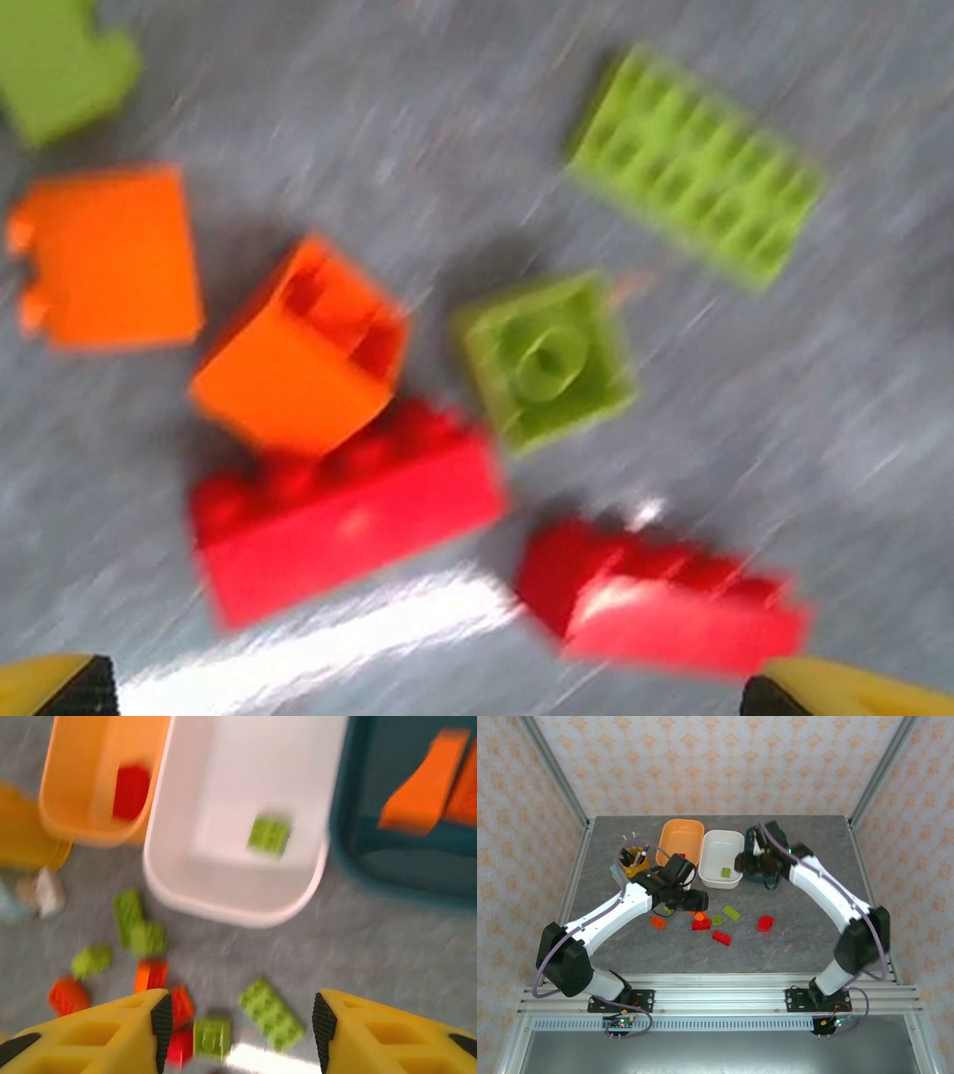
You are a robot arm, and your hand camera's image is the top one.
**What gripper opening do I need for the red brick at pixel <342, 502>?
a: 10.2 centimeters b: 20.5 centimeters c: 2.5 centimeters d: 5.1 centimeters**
c: 2.5 centimeters

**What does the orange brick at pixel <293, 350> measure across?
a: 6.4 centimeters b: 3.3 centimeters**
b: 3.3 centimeters

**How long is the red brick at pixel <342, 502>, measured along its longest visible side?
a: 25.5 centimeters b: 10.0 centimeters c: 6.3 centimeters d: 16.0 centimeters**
c: 6.3 centimeters

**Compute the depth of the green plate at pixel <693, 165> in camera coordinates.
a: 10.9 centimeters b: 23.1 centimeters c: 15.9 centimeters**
b: 23.1 centimeters

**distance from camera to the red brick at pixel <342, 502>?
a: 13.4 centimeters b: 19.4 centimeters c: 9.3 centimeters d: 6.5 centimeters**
b: 19.4 centimeters

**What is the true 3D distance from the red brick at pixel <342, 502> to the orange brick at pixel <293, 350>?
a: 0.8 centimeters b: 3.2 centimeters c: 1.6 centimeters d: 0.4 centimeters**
b: 3.2 centimeters

